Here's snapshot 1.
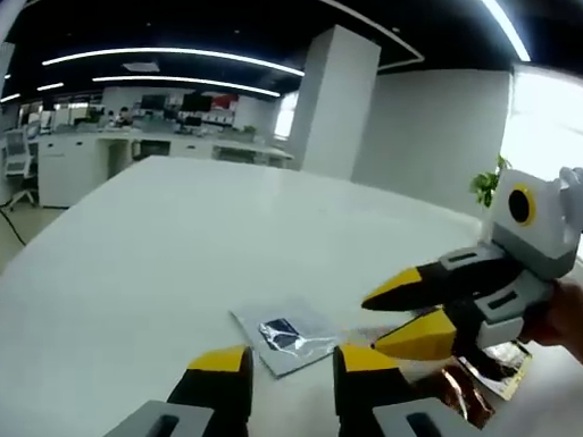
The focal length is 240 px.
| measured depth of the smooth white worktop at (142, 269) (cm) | 16 |
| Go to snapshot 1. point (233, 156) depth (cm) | 256 |
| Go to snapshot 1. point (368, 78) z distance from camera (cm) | 260 |
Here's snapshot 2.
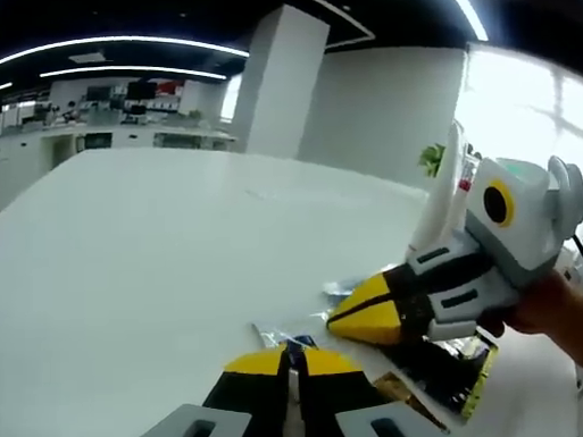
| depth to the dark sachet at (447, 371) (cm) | 11 |
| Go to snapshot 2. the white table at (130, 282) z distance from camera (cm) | 13 |
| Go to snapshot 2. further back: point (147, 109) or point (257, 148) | point (147, 109) |
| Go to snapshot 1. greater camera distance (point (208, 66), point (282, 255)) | point (208, 66) |
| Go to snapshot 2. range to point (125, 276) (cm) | 13 |
